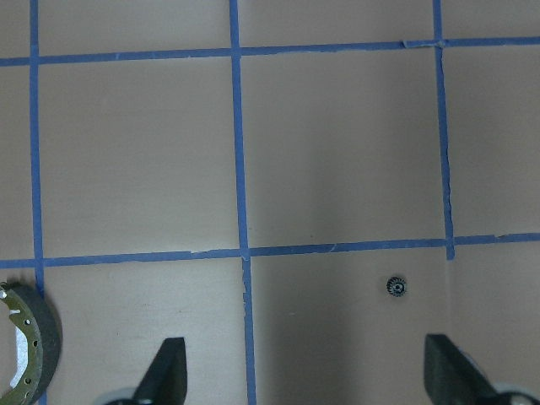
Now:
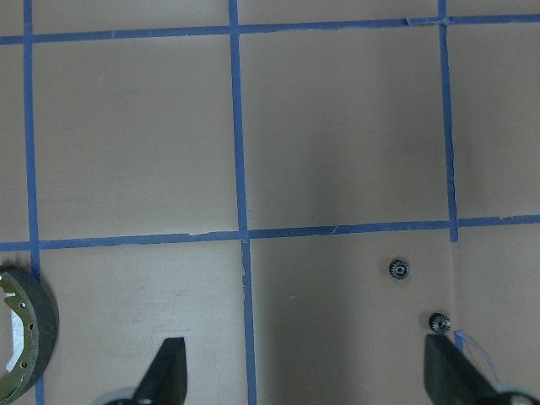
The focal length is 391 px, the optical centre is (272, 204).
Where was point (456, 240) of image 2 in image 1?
[452, 257]
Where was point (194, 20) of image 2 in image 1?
[196, 43]
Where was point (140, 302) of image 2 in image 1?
[142, 319]
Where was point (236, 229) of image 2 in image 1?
[237, 246]
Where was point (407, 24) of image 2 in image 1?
[403, 46]
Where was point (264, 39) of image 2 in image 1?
[264, 61]
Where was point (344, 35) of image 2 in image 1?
[343, 58]
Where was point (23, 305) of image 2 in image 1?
[27, 321]
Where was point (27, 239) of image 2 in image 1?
[32, 256]
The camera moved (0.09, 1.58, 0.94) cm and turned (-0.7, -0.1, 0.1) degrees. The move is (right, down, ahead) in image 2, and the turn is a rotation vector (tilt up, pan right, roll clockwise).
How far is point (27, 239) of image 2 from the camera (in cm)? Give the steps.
Match in image 1: (32, 256)
Lens distortion: small
With the camera's turn undone = (32, 256) rotated by (0.7, 0.1, -0.1) degrees = (33, 252)
Disparity in y = 252 - 239 = 13 px
Pixels from centre = 252 - 204 = 48 px
Depth = (focal length * move down - pixels from centre * move ahead) / disparity = (391 * 1.58 - 48 * 0.94) / 13 = (617.78 - 45.12) / 13 = 572.66 / 13 = 44.1 cm
